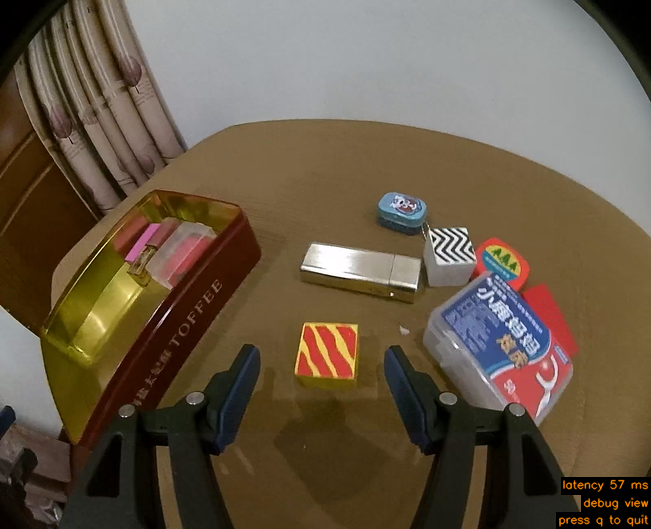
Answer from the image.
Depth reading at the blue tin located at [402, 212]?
Approximately 206 mm.
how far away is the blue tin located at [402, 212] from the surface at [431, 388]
Best guess: 165 mm.
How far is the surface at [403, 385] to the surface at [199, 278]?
Close to 151 mm.
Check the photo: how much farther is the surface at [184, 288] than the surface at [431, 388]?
It's 80 mm deeper.
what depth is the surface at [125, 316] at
206 mm.
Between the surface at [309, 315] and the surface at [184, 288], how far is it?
Roughly 95 mm.
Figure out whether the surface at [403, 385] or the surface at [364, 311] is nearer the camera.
It looks like the surface at [403, 385] is nearer.
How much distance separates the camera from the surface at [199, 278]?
Depth: 167 mm.
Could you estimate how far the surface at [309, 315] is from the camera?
Around 187 mm.
